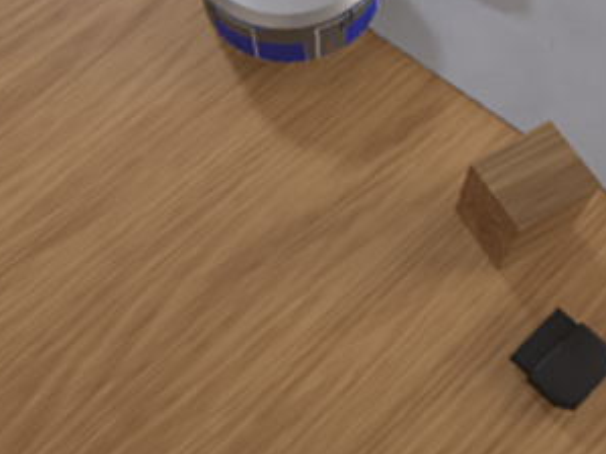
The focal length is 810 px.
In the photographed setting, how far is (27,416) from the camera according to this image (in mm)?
320

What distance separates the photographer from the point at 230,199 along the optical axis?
1.151 feet

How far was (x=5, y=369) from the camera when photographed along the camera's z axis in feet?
1.073

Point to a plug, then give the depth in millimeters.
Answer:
[564, 359], 309 millimeters

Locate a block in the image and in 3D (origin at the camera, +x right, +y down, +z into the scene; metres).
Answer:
(525, 193), at (0.081, -0.012, 0.297)

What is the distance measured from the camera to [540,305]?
0.327 metres

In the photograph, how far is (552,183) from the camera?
0.979 feet

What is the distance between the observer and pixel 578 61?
0.367 meters
